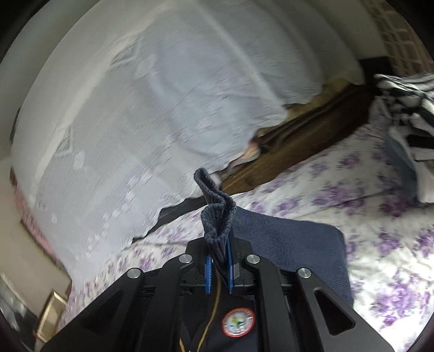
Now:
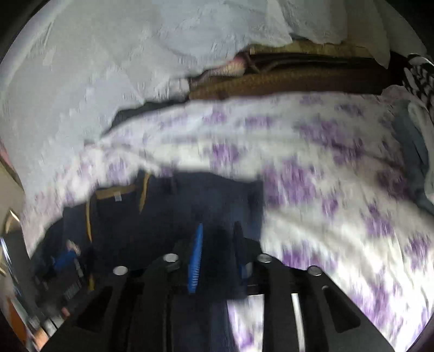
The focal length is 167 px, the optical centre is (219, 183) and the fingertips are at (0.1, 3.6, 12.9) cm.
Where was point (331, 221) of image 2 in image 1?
[352, 258]
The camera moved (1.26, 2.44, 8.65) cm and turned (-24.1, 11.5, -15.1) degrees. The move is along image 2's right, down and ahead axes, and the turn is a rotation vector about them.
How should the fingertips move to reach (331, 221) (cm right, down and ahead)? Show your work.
Match in image 1: (352, 258)
Lens distortion: too large to triangulate
Depth by eye ≈ 12.7 cm
Right of the camera ≈ 10.4 cm
Down from the camera ≈ 3.6 cm
Offset = (right, down, depth) - fingertips = (10.4, 3.6, 12.7) - (0.1, 3.6, 12.9) = (10.3, 0.0, -0.2) cm
Between the fingers? no
